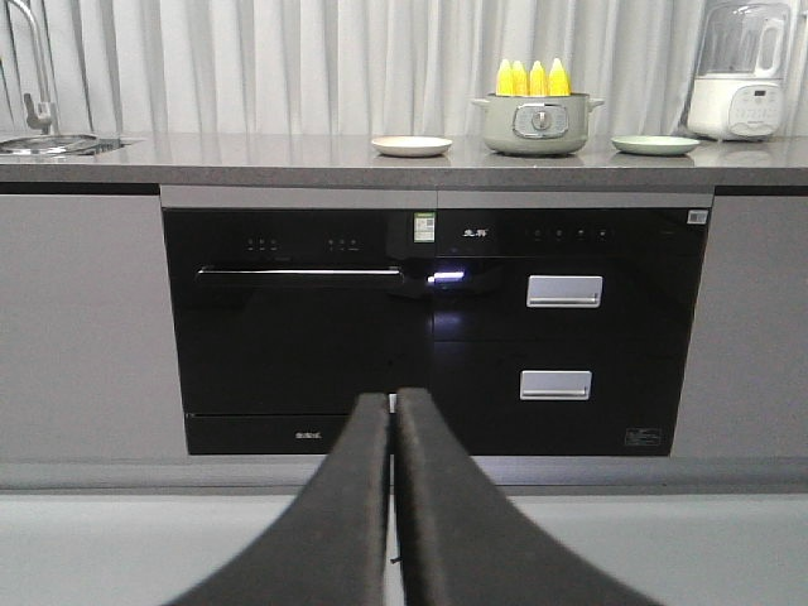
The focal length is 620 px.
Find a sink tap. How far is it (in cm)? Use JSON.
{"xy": [41, 112], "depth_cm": 171.7}
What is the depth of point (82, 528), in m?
1.438
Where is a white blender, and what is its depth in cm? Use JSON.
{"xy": [736, 100], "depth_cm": 165.5}
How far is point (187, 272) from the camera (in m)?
1.372
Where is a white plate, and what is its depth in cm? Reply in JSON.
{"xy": [392, 145], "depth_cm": 142.3}
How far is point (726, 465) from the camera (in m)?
1.556
